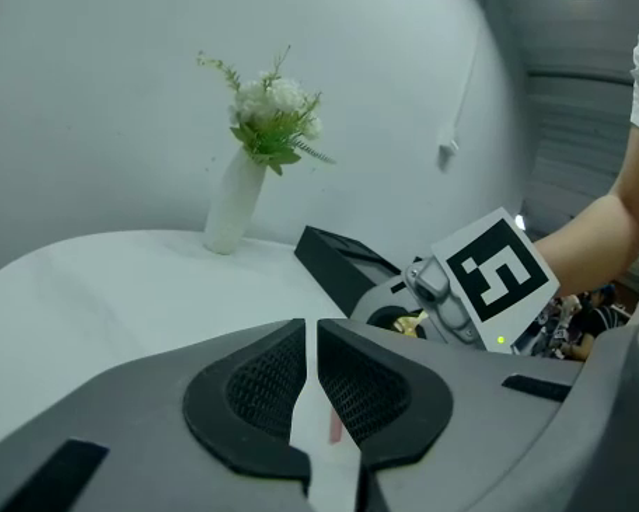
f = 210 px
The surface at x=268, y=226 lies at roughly 0.544 meters from the camera.
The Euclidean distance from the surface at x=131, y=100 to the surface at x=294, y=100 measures 0.366 meters.
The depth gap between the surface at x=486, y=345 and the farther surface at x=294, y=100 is 0.093 meters.
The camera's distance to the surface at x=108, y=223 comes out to 0.345 meters.
